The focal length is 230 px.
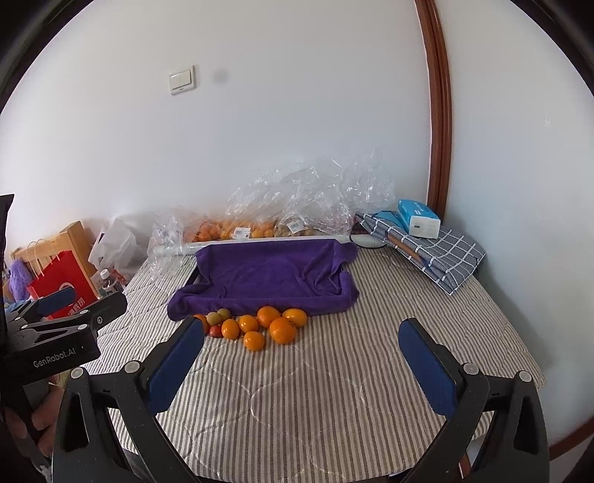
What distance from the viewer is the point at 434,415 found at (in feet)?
0.690

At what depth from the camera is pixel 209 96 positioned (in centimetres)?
52.2

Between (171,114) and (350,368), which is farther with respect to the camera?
(171,114)

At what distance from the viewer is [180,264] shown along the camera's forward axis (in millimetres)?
563

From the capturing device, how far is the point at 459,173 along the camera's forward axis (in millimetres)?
558

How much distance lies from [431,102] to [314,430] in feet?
2.891

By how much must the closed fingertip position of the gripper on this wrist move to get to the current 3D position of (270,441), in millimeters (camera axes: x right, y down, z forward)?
(-40, 198, 81)

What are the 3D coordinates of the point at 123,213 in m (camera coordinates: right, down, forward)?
(-0.691, -0.151, 0.682)

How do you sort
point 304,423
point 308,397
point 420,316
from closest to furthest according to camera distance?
point 304,423
point 308,397
point 420,316

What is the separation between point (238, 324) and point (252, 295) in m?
0.091

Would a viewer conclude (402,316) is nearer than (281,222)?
Yes

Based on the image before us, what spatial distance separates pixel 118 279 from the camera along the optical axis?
591 mm

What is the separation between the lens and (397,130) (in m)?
0.598

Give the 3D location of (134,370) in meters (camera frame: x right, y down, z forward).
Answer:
(-0.063, 0.045, 0.061)

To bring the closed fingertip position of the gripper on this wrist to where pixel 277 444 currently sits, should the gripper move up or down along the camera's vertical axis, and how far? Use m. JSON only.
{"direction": "down", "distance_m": 0.200}

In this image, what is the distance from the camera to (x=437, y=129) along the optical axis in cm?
56.1

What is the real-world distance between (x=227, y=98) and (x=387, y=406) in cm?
79.1

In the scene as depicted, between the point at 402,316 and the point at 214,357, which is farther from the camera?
the point at 402,316

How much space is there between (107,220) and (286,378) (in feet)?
3.059

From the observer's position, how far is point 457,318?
35.0cm

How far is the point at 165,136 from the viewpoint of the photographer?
0.568 m

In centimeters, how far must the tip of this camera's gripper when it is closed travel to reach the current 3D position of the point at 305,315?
25.4

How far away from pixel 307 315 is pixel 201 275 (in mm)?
275

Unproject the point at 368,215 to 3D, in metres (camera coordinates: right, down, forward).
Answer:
(0.171, -0.095, 0.563)

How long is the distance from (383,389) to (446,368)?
25.3 centimetres

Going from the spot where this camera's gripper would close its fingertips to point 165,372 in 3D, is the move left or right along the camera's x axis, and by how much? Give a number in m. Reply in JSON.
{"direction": "left", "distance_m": 0.054}

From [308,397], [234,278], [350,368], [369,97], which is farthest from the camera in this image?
[369,97]
